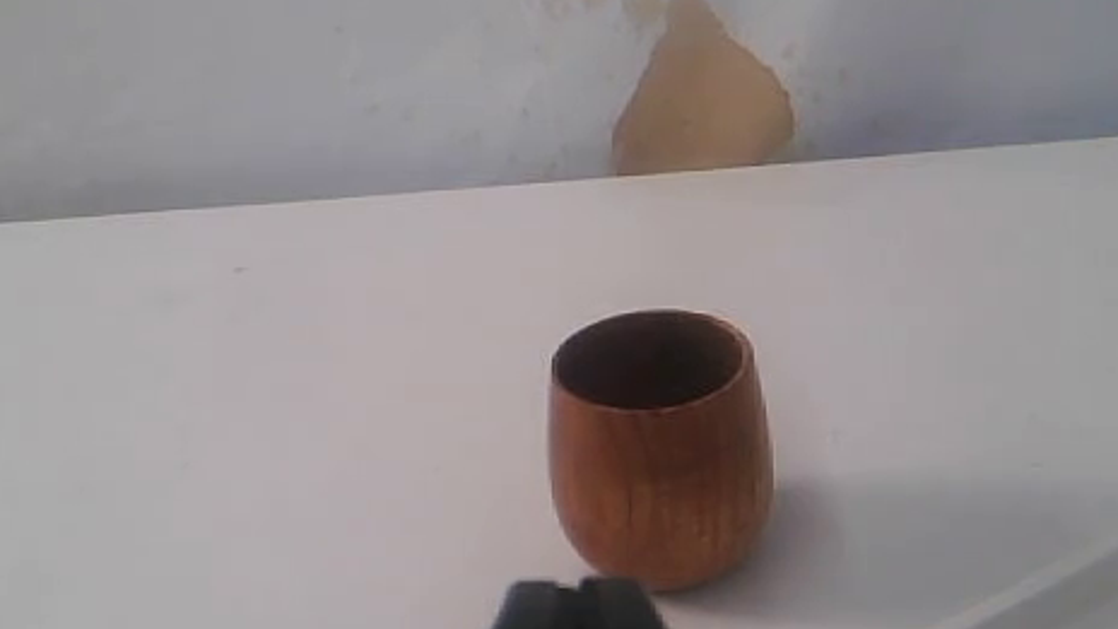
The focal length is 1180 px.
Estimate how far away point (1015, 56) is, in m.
0.677
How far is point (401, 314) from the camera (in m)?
0.602
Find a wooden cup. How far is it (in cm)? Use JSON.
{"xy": [658, 420], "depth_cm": 35.6}
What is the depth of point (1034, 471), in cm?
43.0
